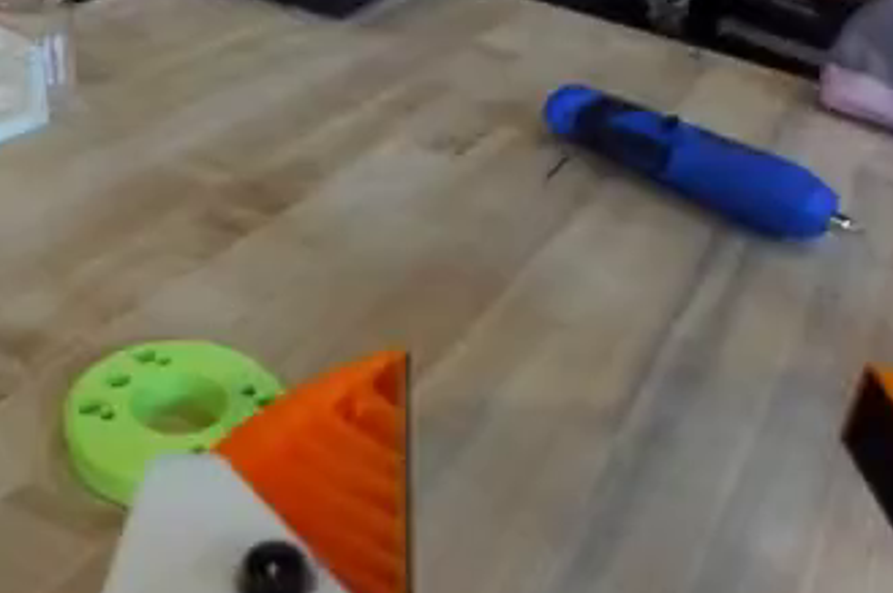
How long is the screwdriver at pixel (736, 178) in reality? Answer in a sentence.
The estimate for the length of the screwdriver at pixel (736, 178) is 227 millimetres.
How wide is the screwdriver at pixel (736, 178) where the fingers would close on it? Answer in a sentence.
Width-wise, the screwdriver at pixel (736, 178) comes in at 43 millimetres.
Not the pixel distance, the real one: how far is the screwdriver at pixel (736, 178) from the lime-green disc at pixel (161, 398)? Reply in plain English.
Straight-line distance, the screwdriver at pixel (736, 178) to the lime-green disc at pixel (161, 398): 401 millimetres.
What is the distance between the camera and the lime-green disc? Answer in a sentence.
Looking through the camera, the lime-green disc is about 417 millimetres away.
